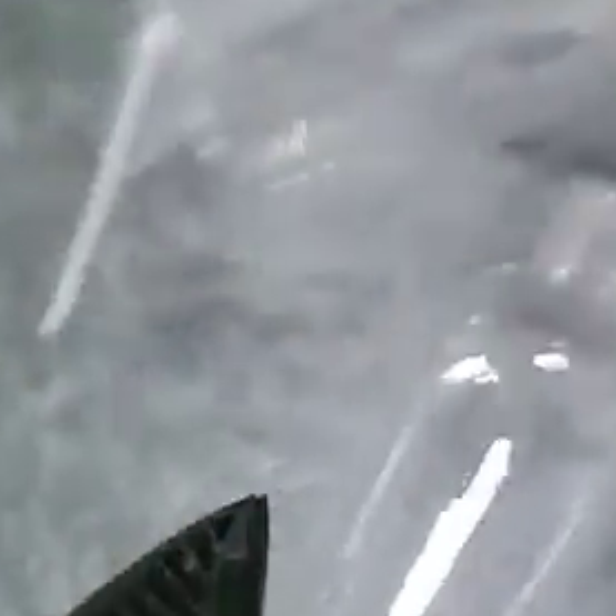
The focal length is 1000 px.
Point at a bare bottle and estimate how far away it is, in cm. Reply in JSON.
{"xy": [468, 481], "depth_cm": 17.9}
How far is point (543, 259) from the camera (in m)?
0.167
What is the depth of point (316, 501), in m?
0.182
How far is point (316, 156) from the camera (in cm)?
16.7
